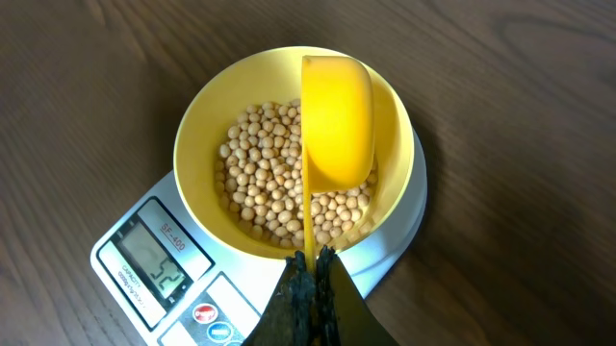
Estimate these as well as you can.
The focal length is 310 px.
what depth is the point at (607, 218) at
21 centimetres.

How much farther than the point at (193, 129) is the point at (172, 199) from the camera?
4 centimetres.

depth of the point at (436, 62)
27 centimetres.

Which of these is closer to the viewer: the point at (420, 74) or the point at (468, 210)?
The point at (468, 210).

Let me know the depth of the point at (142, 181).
24 centimetres.

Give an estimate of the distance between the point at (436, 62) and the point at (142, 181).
26 centimetres.

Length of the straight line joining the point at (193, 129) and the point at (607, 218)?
28 centimetres.

